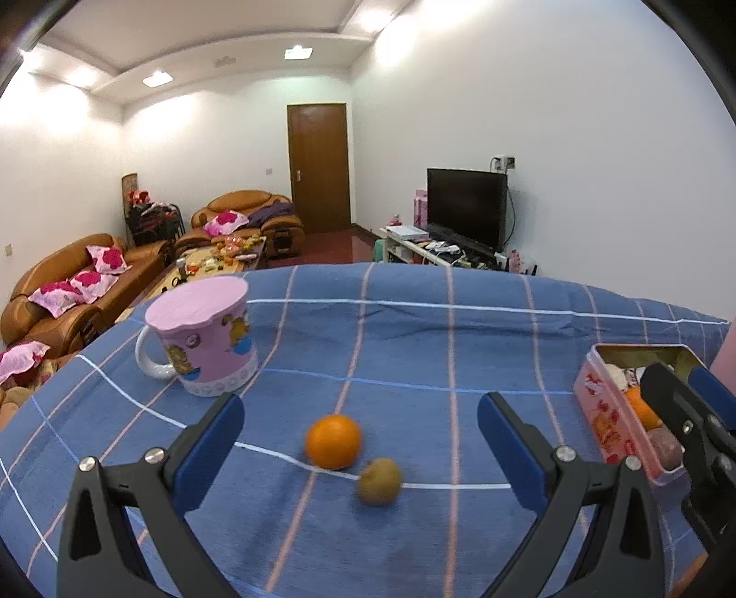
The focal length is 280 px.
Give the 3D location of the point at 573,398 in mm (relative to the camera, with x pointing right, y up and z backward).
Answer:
(199, -78, -198)

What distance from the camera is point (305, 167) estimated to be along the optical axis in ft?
12.097

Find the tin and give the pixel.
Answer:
(602, 405)

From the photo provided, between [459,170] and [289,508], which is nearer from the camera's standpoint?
[289,508]

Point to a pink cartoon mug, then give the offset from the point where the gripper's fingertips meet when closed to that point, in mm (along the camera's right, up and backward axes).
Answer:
[207, 336], offset (-119, 18, -68)

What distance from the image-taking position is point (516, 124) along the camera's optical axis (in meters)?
1.130

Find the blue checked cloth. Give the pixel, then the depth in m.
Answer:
(414, 350), 0.263 m

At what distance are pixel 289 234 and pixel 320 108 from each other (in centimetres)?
219.1

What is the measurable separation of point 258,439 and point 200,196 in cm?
423.3

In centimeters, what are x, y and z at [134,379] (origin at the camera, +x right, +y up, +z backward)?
(-23.8, -6.8, -22.0)

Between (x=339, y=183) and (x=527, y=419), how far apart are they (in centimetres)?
434.0

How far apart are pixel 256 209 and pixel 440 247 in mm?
2614

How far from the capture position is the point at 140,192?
8.871 feet

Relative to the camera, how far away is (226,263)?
1642 mm

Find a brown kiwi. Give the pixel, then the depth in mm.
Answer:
[380, 481], 137 mm

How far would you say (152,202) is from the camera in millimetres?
2780

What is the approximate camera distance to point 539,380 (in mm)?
222

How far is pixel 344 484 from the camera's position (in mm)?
154

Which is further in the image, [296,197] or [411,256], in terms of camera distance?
[296,197]

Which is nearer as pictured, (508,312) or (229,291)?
(229,291)

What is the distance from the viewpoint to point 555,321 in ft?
0.800
